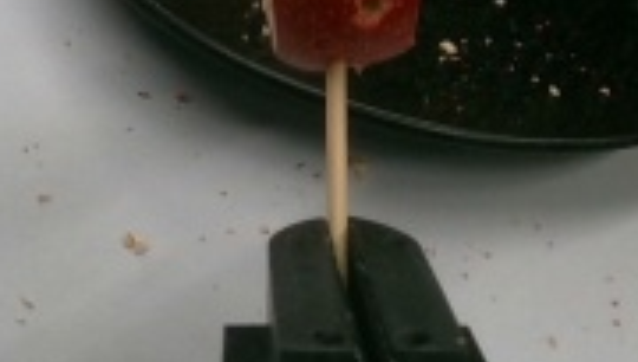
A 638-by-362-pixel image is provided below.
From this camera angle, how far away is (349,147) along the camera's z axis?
18.8 centimetres

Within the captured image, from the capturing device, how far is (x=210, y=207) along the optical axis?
0.166m

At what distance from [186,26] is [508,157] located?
0.286ft

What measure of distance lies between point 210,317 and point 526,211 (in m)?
0.083

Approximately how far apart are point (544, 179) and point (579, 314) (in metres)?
0.040

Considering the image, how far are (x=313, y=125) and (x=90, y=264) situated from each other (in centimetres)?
6.8

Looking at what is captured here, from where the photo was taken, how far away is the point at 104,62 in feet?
0.622

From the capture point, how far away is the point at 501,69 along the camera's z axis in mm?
205

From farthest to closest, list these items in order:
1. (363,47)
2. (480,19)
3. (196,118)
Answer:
(480,19) → (196,118) → (363,47)

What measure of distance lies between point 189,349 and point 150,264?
21mm

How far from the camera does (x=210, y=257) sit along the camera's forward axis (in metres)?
0.157

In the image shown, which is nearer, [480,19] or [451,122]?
[451,122]

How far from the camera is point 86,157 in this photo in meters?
0.168

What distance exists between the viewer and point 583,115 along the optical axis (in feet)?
0.611

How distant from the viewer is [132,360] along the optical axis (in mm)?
137

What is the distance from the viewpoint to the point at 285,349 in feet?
0.244

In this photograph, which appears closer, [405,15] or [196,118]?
[405,15]

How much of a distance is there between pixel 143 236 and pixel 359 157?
5.7 centimetres

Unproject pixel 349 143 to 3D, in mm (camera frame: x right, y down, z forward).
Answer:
(7, -9, 189)

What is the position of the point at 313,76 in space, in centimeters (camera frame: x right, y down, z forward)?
(-0.2, -2.2, 16.7)

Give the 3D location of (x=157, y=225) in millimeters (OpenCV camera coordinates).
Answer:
(-34, 9, 159)

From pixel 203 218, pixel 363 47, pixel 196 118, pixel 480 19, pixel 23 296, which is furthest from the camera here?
pixel 480 19

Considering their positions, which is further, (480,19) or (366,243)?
(480,19)
